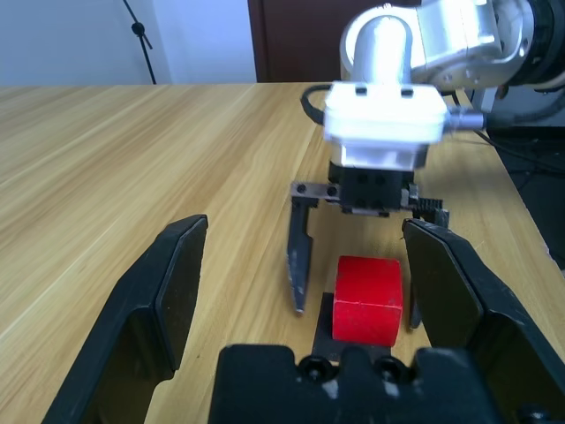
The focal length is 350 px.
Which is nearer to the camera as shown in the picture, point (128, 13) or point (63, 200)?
point (63, 200)

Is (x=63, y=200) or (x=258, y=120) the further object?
(x=258, y=120)

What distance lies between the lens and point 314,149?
466 millimetres

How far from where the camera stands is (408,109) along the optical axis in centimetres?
14.5

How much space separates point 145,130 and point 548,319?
58.3 centimetres

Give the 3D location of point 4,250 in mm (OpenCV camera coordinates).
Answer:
(-275, 38, 343)

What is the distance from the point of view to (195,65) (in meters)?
2.359

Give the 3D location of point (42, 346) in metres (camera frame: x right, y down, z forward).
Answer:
(-0.169, 0.096, 0.244)

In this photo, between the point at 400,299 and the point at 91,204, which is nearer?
the point at 400,299

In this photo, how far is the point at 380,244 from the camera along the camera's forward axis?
0.301 m

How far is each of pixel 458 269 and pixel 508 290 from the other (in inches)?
0.46

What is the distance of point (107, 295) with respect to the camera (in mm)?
281

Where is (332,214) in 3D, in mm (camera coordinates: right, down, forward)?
(50, 2, 343)

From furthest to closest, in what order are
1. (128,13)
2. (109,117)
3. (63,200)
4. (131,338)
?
(128,13) → (109,117) → (63,200) → (131,338)

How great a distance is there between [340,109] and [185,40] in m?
2.468

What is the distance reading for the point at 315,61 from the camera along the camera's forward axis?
1874 millimetres

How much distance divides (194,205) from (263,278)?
14.1 centimetres

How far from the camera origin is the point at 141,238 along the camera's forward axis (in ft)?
1.112

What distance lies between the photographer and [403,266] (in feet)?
0.910

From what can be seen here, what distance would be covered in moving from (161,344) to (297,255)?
6.59 inches

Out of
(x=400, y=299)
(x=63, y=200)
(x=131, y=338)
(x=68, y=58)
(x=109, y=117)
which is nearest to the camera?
(x=131, y=338)

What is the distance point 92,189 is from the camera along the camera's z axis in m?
0.433

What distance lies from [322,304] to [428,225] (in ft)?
0.512
